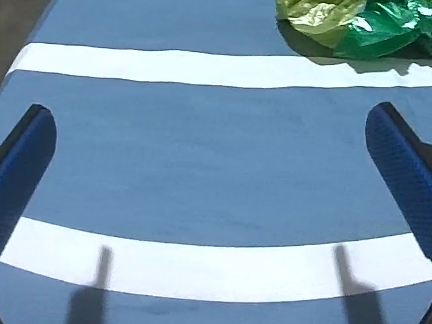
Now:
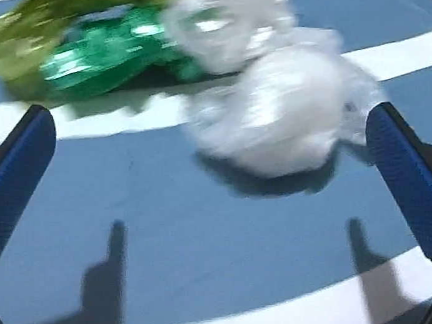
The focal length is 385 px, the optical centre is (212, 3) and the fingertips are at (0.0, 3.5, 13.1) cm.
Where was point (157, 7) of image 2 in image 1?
out of view
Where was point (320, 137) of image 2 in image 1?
out of view
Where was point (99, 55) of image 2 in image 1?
[390, 24]
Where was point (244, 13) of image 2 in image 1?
out of view
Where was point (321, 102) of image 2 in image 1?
out of view
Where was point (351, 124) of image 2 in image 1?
out of view
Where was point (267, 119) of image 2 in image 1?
out of view
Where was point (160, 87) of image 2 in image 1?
[414, 59]
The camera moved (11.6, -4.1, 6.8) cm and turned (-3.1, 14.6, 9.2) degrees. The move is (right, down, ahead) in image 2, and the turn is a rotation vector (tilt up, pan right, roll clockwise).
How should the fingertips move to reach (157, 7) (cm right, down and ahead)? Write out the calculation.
Same point in image 1: out of view, so can't triangulate
Depth by eye ≈ 21.6 cm
Right of the camera = (x − centre x) × depth / focal length = (157 − 212) × 21.6 / 385 = -3.1 cm
Down from the camera = (y − centre y) × depth / focal length = (7 − 3) × 21.6 / 385 = 0.2 cm
From the fingertips = (right, down, depth) − fingertips = (-3.1, 0.2, 21.6) − (0.0, 3.5, 13.1) = (-3.1, -3.3, 8.5) cm
Between the fingers? no
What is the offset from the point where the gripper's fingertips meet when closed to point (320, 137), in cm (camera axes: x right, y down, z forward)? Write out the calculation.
Same point in image 1: out of view, so can't triangulate
Depth by eye ≈ 15.8 cm
Right of the camera ≈ 4.8 cm
Down from the camera ≈ 5.9 cm
From the fingertips = (right, down, depth) − fingertips = (4.8, 5.9, 15.8) − (0.0, 3.5, 13.1) = (4.8, 2.4, 2.7) cm
Between the fingers? no
